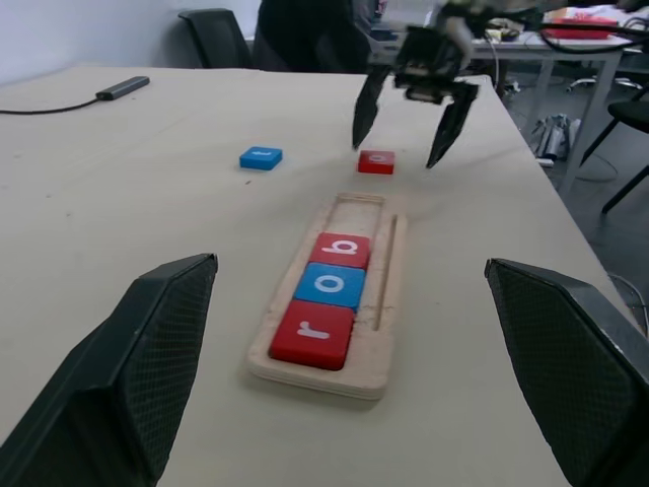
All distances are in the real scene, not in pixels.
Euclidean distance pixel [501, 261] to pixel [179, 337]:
7.6 cm.
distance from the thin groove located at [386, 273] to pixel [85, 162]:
32.6 cm.
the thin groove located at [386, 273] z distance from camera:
23.3 cm.
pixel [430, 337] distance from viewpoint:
19.7 cm.
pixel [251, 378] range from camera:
17.9 cm.
